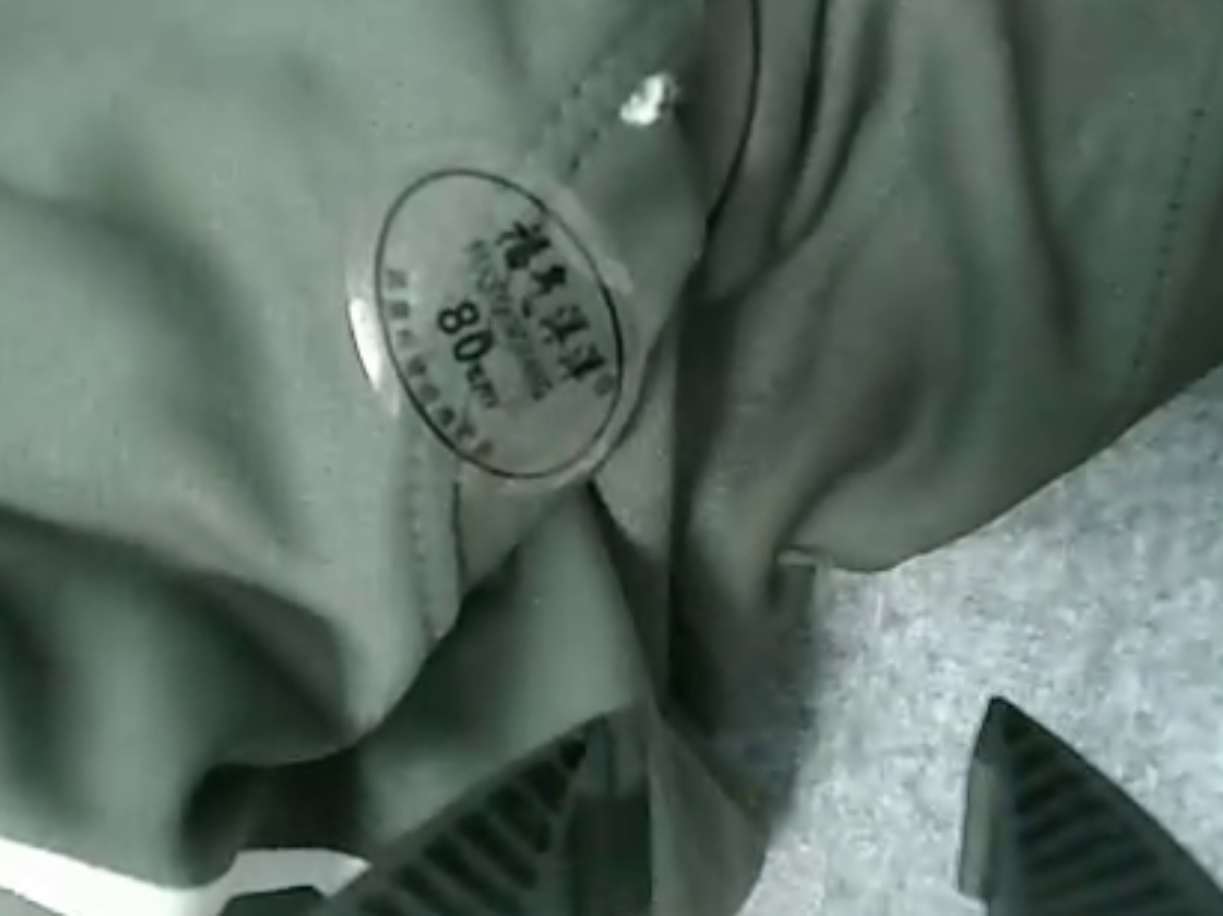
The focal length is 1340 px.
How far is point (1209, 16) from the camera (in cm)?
15.2
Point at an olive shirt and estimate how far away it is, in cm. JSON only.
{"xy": [168, 254], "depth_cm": 12.2}
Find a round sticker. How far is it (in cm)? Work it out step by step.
Position in the image: (486, 328)
Edge pixels: (419, 180), (582, 478)
Size in the image = √((582 − 419)² + (478 − 180)²) = 340 px
True size ≈ 3.4 cm
Distance = focal length × true size / size in the image = 1340 × 3.4 / 340 = 13.4 cm
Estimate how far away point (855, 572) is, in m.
0.187
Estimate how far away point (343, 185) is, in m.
0.122
